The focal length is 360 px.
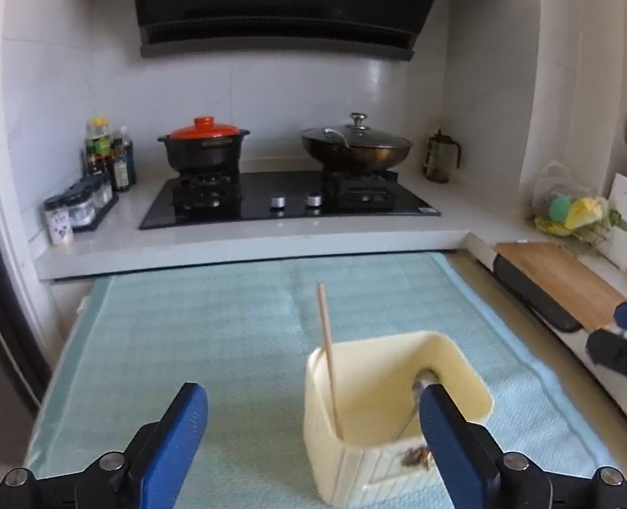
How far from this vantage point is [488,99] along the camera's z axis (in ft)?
3.22

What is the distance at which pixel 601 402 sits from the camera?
40.7 cm

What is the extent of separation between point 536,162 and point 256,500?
1.06 meters

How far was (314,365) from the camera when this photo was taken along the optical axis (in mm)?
327

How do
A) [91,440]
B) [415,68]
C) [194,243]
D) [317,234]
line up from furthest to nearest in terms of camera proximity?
[415,68], [317,234], [194,243], [91,440]

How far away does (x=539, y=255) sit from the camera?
68.4cm

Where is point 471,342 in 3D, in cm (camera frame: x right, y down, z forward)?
(26.7, 14.2, 54.7)

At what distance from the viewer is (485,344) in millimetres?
539

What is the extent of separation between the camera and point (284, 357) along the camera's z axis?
50.4 centimetres

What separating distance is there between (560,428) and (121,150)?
126.9 cm

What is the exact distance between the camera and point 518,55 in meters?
0.80

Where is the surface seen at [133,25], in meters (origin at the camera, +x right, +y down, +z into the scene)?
(-0.579, -0.777, 0.892)

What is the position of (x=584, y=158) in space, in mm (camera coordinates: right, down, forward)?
(790, -309, 806)

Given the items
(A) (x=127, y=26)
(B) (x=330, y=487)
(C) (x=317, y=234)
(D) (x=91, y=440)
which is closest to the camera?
(B) (x=330, y=487)

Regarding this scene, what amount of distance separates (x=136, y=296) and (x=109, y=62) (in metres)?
0.86

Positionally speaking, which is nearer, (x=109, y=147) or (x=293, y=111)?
(x=109, y=147)

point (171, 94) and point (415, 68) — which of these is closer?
point (171, 94)

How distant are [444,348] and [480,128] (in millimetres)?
951

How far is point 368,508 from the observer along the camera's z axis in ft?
0.98

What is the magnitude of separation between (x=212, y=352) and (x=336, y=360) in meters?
0.23

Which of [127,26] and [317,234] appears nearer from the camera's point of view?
[317,234]

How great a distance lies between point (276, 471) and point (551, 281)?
0.60 m

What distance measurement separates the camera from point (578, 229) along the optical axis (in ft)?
2.56
